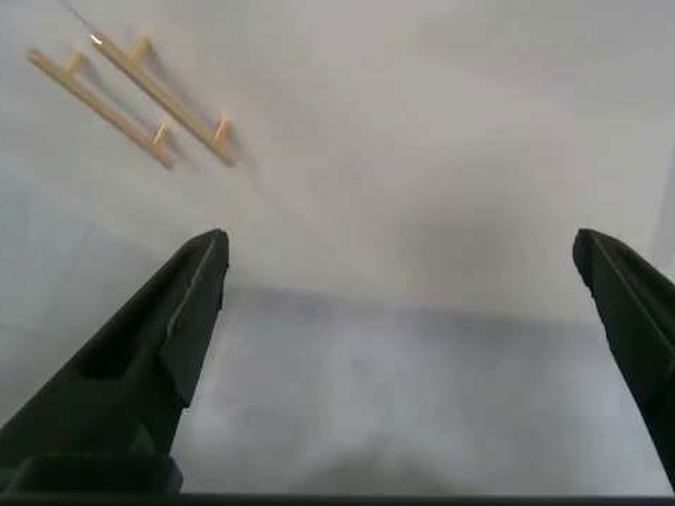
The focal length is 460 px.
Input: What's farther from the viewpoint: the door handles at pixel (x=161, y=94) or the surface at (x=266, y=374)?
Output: The surface at (x=266, y=374).
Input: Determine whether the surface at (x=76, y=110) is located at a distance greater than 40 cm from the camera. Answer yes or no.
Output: Yes.
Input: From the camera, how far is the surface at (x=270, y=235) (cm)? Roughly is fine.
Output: 66 cm.
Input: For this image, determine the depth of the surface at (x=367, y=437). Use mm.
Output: 864 mm.
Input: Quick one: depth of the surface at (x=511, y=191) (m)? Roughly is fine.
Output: 0.40 m.
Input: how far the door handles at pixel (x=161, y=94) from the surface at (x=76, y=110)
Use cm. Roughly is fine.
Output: 14 cm.
